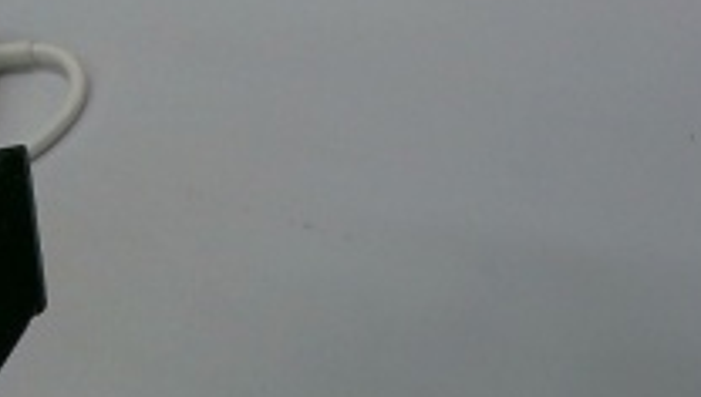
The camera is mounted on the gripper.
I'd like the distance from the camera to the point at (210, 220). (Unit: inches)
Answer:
9.9
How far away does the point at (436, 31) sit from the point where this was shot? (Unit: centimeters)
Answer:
32.3
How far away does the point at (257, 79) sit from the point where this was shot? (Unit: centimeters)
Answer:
31.0
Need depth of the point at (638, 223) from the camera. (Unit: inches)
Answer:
9.3
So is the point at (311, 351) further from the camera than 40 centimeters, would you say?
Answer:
No.
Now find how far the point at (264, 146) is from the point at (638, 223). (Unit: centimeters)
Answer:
13.2
